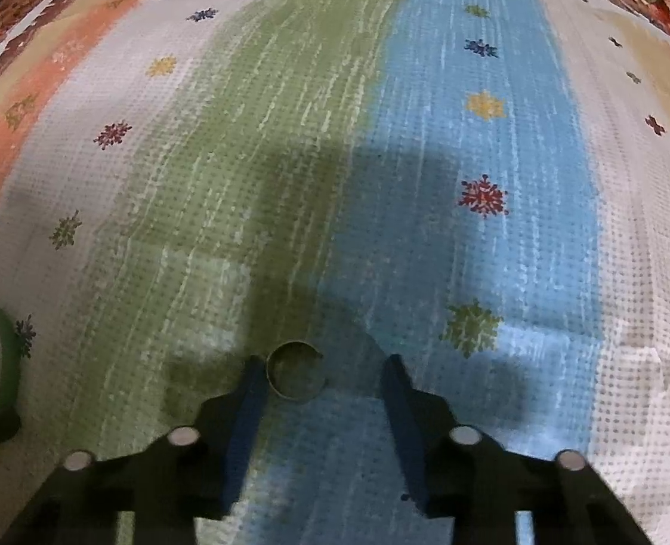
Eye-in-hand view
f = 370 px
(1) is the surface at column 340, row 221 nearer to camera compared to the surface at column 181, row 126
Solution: Yep
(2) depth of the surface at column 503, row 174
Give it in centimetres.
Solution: 14.9 centimetres
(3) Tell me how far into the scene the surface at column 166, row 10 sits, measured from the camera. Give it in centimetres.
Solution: 21.6 centimetres
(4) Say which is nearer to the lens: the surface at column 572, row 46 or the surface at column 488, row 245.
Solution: The surface at column 488, row 245
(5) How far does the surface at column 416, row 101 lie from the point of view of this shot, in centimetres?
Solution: 16.6 centimetres
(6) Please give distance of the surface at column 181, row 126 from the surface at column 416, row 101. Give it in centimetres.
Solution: 11.9 centimetres
